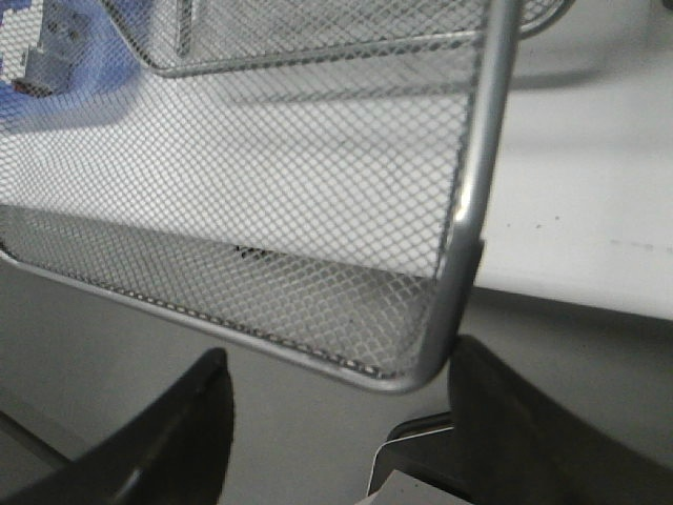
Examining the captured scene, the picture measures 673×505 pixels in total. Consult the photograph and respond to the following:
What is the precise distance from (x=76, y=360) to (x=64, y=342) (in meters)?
0.068

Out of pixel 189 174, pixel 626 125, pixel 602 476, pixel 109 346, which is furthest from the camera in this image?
pixel 109 346

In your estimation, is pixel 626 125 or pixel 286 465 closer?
pixel 626 125

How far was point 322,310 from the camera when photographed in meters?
0.184

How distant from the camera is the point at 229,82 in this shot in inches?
13.14

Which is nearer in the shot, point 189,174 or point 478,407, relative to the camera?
point 478,407

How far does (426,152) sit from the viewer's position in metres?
0.250

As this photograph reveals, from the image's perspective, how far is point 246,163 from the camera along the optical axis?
31.8 cm

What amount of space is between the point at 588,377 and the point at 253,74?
753 mm

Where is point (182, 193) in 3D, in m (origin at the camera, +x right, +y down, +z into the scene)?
(-0.101, -0.032, 0.348)

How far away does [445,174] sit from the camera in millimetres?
243

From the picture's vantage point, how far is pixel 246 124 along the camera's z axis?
0.322 metres

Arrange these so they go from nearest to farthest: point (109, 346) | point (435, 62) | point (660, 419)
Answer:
point (435, 62)
point (660, 419)
point (109, 346)

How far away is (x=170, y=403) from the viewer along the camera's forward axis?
3.55 inches

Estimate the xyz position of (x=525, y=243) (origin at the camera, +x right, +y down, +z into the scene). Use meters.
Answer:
(0.081, 0.001, 0.218)

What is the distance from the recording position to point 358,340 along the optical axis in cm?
15.8

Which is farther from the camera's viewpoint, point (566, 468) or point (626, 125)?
point (626, 125)

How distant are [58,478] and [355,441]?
0.963 m

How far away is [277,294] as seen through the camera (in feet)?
0.683

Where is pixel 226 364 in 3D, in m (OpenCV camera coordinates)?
(-0.021, 0.025, 0.104)

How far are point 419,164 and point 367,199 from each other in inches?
1.27

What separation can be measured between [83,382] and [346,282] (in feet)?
4.201
